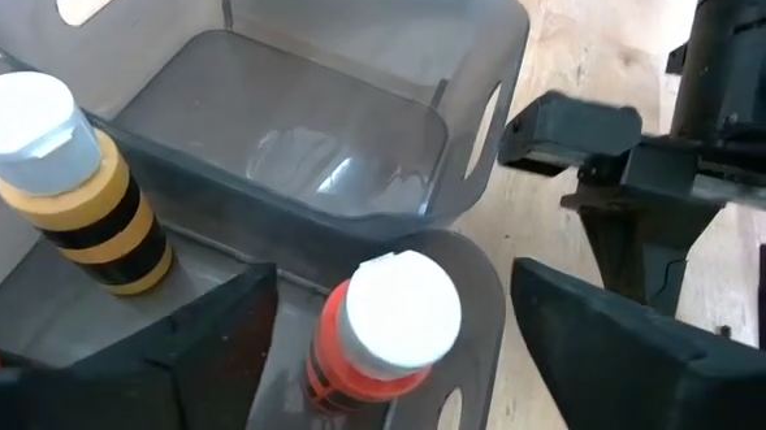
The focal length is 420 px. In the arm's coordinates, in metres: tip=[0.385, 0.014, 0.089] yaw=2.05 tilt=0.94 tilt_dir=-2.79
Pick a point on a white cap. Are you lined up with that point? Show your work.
White cap: pixel (384, 330)
Going straight down, the gripper lands at: (392, 274)
Gap right in the picture ≈ -0.006 m
Gap up in the picture ≈ -0.018 m
Picture right, in the arm's axes = (cos(yaw), sin(yaw)) = (cos(2.05), sin(2.05)) = (-0.461, 0.887)
Picture up, in the arm's axes = (-sin(yaw), cos(yaw)) = (-0.887, -0.461)
Move = gap right · picture right + gap up · picture up = -0.006 · (-0.461, 0.887) + (-0.018) · (-0.887, -0.461) = (0.019, 0.003) m
New position = tip + move = (0.385, 0.014) + (0.019, 0.003) = (0.404, 0.017) m
Distance to move = √(0.019² + 0.003²) = 0.019 m
Lined up (within 0.02 m)? 0.019 < 0.02, so yes
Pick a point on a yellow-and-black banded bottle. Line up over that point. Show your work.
Yellow-and-black banded bottle: pixel (64, 186)
Going straight down, the gripper lands at: (392, 274)
Gap right in the picture ≈ -0.091 m
Gap up in the picture ≈ 0.024 m
Picture right, in the arm's axes = (cos(yaw), sin(yaw)) = (cos(2.05), sin(2.05)) = (-0.461, 0.887)
Picture up, in the arm's axes = (-sin(yaw), cos(yaw)) = (-0.887, -0.461)
Move = gap right · picture right + gap up · picture up = -0.091 · (-0.461, 0.887) + 0.024 · (-0.887, -0.461) = (0.021, -0.092) m
New position = tip + move = (0.385, 0.014) + (0.021, -0.092) = (0.406, -0.078) m
Distance to move = √(0.021² + (-0.092)²) = 0.094 m
Lined up already (within 0.02 m)? 0.094 ≥ 0.02, so no
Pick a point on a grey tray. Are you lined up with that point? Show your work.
Grey tray: pixel (311, 131)
Going straight down, the gripper lands at: (392, 274)
Gap right in the picture ≈ -0.020 m
Gap up in the picture ≈ 0.123 m
Picture right, in the arm's axes = (cos(yaw), sin(yaw)) = (cos(2.05), sin(2.05)) = (-0.461, 0.887)
Picture up, in the arm's axes = (-sin(yaw), cos(yaw)) = (-0.887, -0.461)
Move = gap right · picture right + gap up · picture up = -0.020 · (-0.461, 0.887) + 0.123 · (-0.887, -0.461) = (-0.100, -0.074) m
New position = tip + move = (0.385, 0.014) + (-0.100, -0.074) = (0.285, -0.060) m
Distance to move = √((-0.100)² + (-0.074)²) = 0.124 m
Lined up (within 0.02 m)? 0.124 ≥ 0.02, so no
